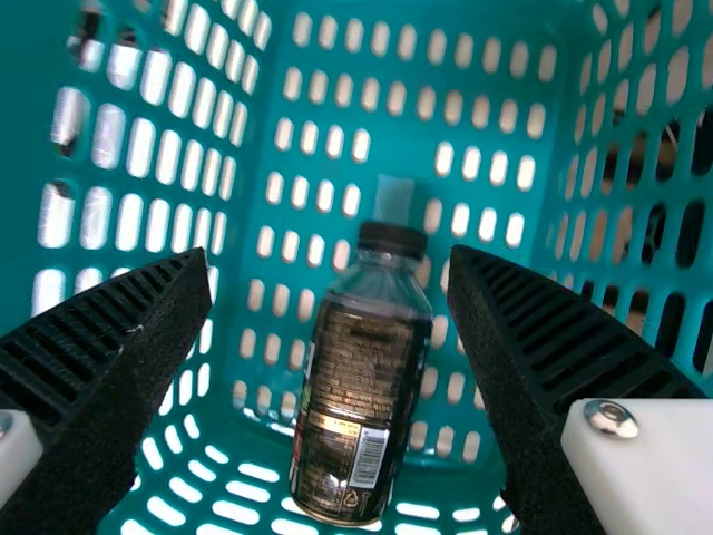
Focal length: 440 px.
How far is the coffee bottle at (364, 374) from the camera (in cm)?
24.3
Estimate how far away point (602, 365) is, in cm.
8.3
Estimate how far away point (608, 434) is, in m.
0.07
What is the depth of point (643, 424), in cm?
6.8
